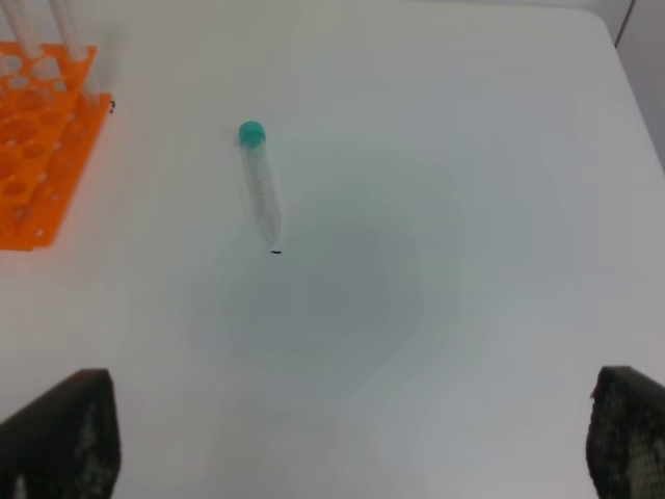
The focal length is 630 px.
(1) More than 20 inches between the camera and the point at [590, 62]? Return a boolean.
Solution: true
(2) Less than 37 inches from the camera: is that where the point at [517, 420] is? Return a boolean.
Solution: true
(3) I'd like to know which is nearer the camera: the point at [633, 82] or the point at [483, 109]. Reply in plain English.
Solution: Comparing how far the point at [633, 82] and the point at [483, 109] are from the camera, the nearer is the point at [483, 109].
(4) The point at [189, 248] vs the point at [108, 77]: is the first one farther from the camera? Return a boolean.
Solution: false
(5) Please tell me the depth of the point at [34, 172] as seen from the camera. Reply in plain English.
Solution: From where the picture was taken, the point at [34, 172] is about 17.1 inches away.
